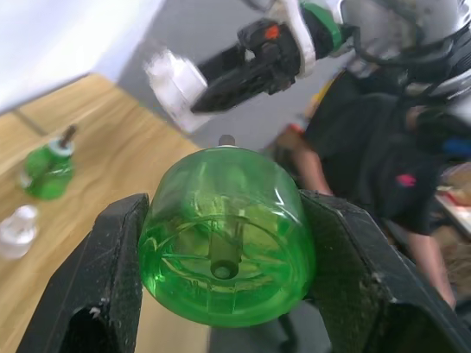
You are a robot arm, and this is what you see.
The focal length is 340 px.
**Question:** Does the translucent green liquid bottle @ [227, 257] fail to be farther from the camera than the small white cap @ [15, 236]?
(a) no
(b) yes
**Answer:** b

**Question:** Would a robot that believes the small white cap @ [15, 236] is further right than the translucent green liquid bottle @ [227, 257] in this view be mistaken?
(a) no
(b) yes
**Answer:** b

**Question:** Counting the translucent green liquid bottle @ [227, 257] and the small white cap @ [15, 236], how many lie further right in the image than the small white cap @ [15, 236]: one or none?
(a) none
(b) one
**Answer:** b

